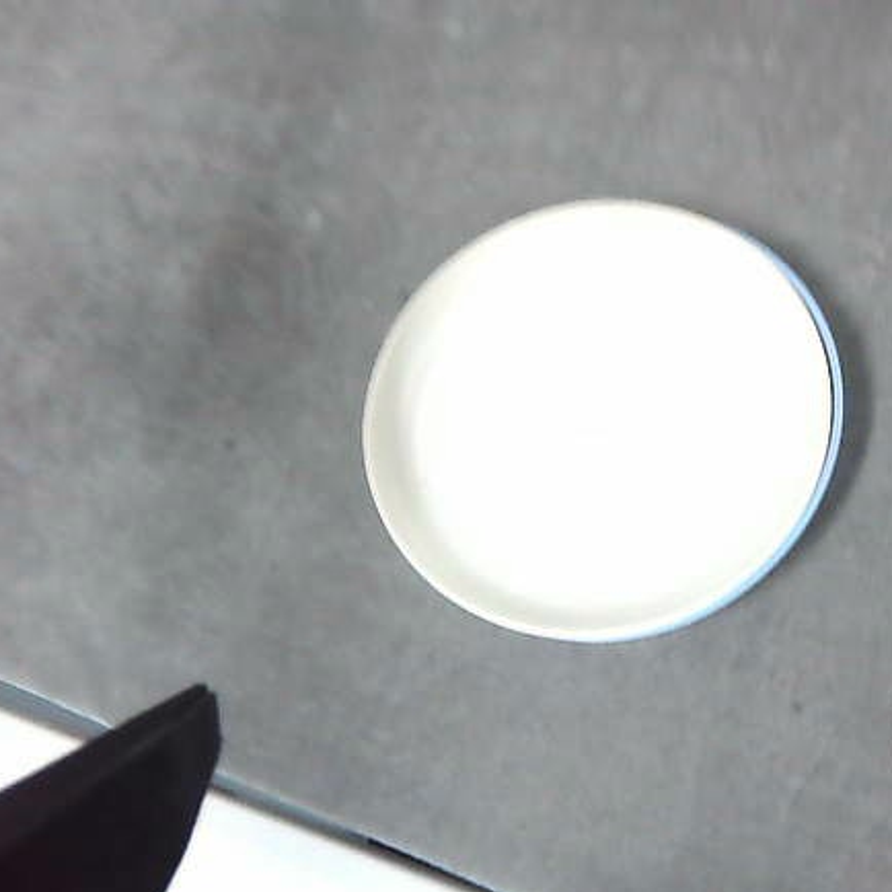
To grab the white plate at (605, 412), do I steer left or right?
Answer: Should be right.
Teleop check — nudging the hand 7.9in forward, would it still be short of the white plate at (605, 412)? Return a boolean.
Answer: true
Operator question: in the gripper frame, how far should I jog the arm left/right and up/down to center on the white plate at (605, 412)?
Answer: Shift 0.8in to the right and 1.9in down.
